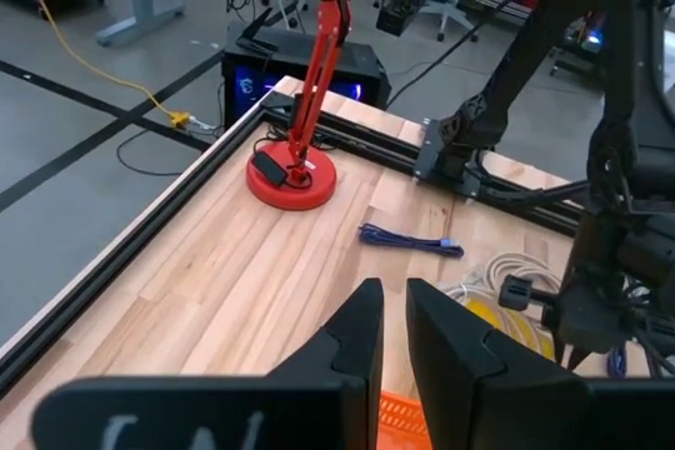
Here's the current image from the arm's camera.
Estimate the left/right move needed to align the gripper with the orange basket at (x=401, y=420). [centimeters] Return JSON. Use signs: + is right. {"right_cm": 3.5}
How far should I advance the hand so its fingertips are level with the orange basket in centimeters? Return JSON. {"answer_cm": 24.5}
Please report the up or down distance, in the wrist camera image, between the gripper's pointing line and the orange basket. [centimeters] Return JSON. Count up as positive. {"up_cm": -28.9}
